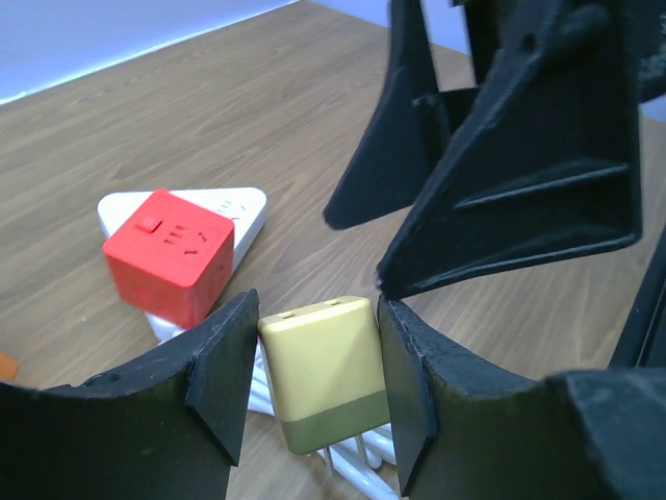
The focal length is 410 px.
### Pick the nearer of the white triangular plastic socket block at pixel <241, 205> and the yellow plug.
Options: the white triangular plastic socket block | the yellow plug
the yellow plug

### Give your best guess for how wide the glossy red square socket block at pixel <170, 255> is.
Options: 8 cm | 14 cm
8 cm

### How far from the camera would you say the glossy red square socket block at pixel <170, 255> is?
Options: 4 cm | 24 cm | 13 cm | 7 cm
24 cm

